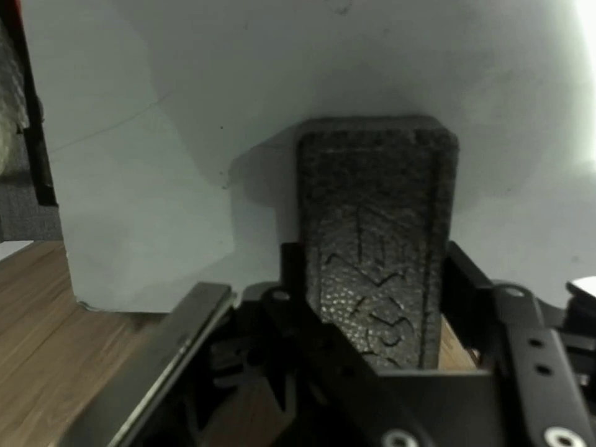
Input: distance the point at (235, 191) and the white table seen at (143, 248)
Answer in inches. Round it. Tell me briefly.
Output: Close to 2 inches.
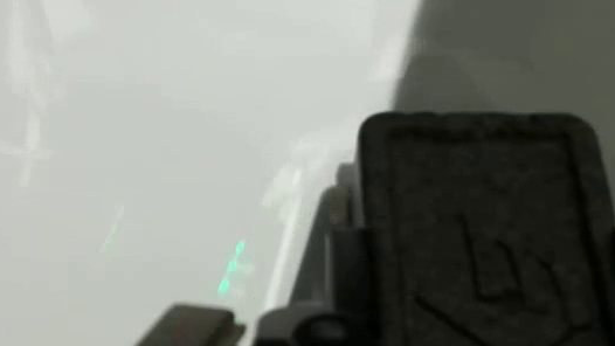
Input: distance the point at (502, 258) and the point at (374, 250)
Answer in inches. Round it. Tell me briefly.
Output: Close to 1 inch.
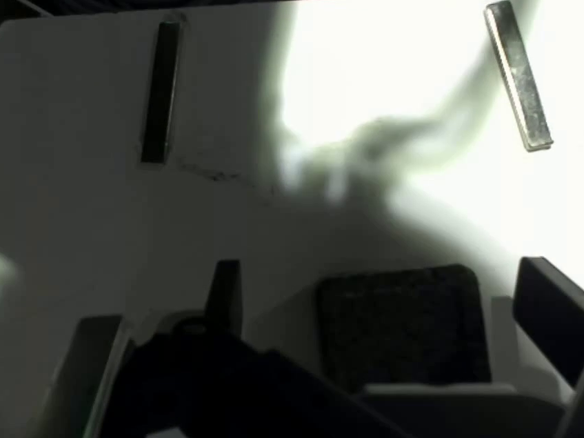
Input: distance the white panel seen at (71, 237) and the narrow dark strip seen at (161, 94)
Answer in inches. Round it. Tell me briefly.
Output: Close to 3 inches.
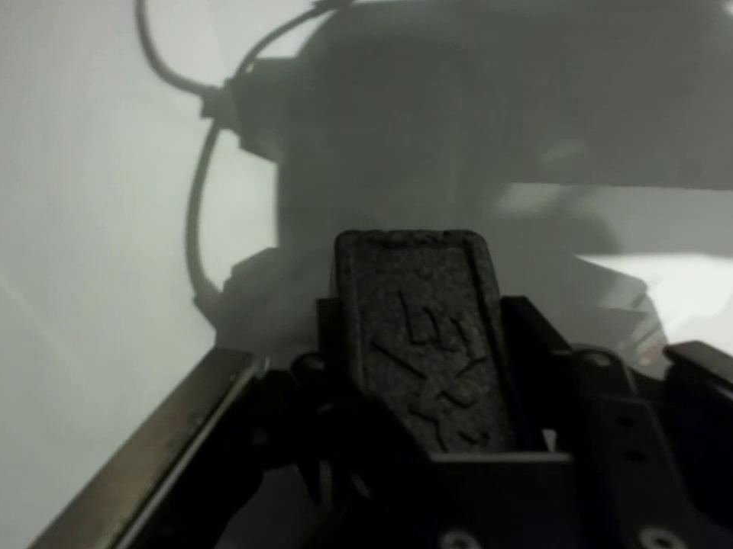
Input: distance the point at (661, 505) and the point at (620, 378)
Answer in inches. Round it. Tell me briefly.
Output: Close to 2 inches.
